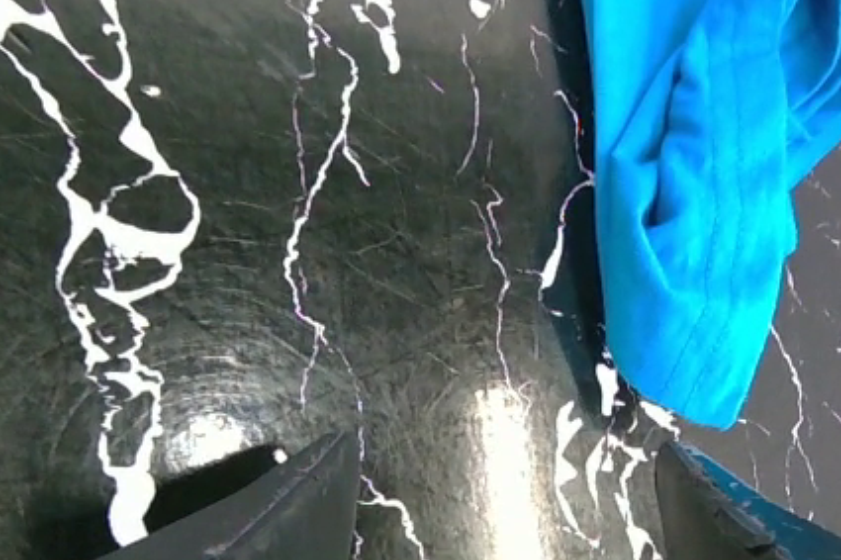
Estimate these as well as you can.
With respect to the gripper, is the cloth at (741, 2) located on the left or on the right? Answer in a sentence. Answer: I'd say right.
What's the camera depth reading for the cloth at (741, 2)? No need to be exact. Tell me briefly. Answer: Looks like 21cm.
